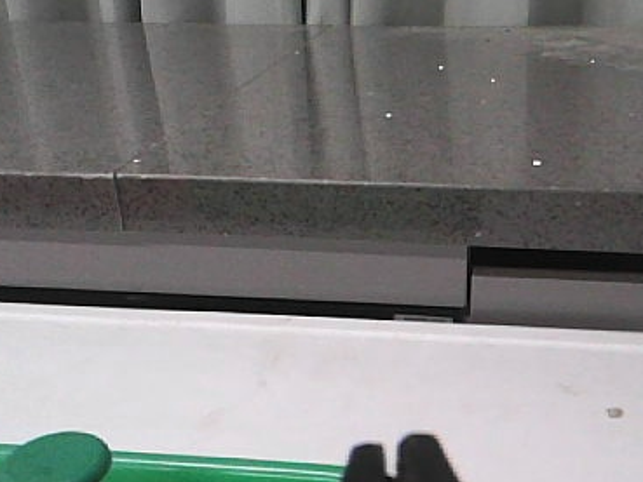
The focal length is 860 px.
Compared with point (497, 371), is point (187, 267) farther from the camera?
Yes
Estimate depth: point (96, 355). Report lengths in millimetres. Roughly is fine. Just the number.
541
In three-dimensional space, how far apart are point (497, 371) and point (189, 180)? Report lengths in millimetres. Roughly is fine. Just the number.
223
